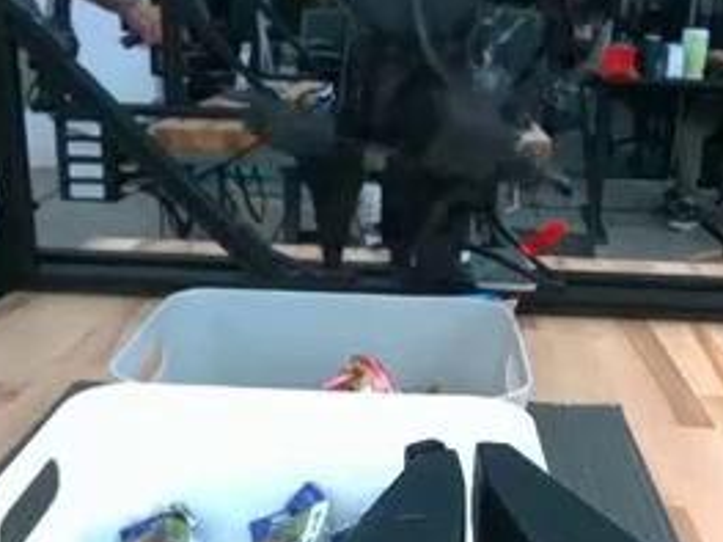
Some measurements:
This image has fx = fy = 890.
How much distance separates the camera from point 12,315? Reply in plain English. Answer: The depth of point 12,315 is 72.2 cm.
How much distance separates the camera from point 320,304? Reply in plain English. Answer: The depth of point 320,304 is 51.7 cm.
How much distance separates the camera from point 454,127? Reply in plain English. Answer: The depth of point 454,127 is 50.1 cm.
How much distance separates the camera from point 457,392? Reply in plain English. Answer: The depth of point 457,392 is 52.5 cm.
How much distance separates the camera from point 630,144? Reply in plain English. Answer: The depth of point 630,144 is 429.4 cm.
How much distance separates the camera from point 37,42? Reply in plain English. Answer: The depth of point 37,42 is 72.3 cm.
